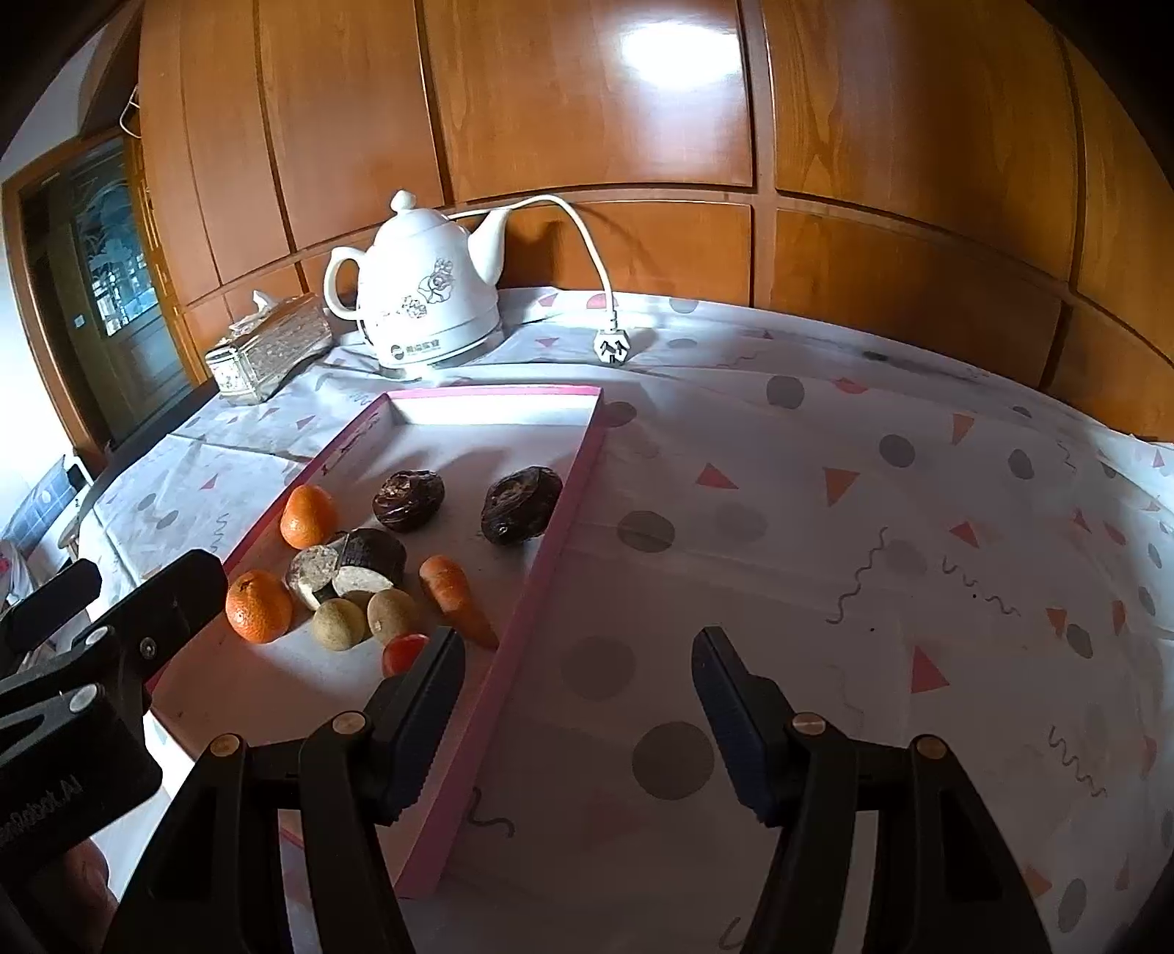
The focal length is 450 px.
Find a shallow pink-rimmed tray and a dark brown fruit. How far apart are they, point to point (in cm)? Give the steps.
Shallow pink-rimmed tray: pixel (279, 690), depth ≈ 17.6 cm
Dark brown fruit: pixel (519, 505), depth ≈ 22.1 cm
Offset across the image ≈ 15.2 cm
Depth offset = 22.1 − 17.6 = 4.5 cm
Total distance = √(offset across the image² + depth offset²) = √(15.2² + 4.5²) = 15.9 cm
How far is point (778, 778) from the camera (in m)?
0.063
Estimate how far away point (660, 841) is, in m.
0.125
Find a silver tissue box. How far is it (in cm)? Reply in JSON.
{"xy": [266, 346], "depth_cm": 47.2}
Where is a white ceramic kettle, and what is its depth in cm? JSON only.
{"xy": [425, 306], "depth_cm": 38.8}
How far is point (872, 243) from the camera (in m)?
0.326
